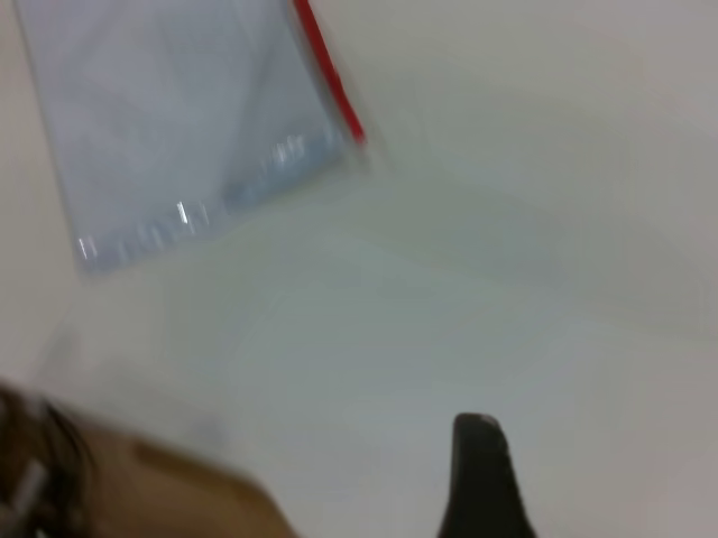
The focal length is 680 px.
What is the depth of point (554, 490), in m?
0.424
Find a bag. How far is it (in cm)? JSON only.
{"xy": [181, 122], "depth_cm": 55.0}
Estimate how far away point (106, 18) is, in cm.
59.4
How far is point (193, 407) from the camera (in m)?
0.469
